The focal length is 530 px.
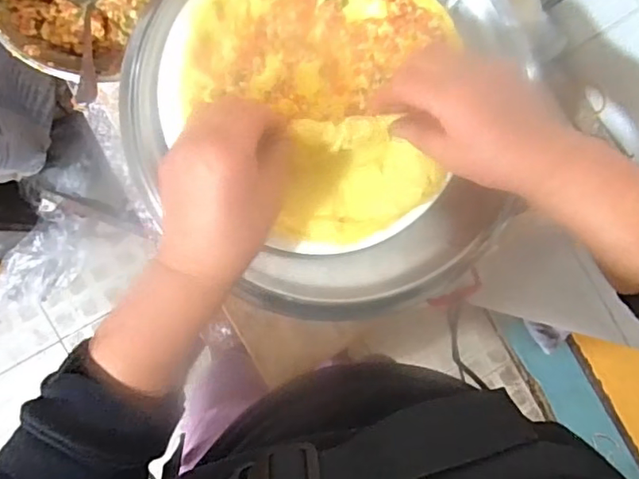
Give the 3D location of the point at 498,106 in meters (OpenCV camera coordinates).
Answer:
(0.110, -0.082, 0.318)

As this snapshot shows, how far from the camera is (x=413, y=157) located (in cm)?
40.5

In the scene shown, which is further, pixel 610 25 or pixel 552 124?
pixel 610 25

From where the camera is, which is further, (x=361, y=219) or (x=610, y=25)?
(x=610, y=25)

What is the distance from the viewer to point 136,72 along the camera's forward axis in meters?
0.386

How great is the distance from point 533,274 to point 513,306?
0.082 m

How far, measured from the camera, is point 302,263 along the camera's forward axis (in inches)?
16.32

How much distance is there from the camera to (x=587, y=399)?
1329 millimetres

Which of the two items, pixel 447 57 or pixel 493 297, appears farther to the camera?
pixel 493 297

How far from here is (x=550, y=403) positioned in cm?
132.1

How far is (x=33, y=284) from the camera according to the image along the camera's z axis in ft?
3.821

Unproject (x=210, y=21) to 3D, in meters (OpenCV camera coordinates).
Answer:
(-0.079, -0.160, 0.378)

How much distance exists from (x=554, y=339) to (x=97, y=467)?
1250 millimetres

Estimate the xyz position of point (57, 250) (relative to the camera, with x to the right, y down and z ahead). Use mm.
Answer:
(-564, 21, 1147)

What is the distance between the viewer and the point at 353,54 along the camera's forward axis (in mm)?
404

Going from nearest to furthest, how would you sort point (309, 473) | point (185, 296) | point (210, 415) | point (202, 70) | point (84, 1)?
1. point (309, 473)
2. point (185, 296)
3. point (202, 70)
4. point (84, 1)
5. point (210, 415)

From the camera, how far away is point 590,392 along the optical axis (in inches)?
52.24

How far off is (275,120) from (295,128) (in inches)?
1.27

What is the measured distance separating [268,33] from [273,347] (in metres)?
0.284

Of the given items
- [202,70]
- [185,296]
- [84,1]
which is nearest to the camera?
[185,296]

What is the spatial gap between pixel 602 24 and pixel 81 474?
0.542 m

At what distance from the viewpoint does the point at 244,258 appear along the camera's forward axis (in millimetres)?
322

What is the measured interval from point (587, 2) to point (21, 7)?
51.0 centimetres
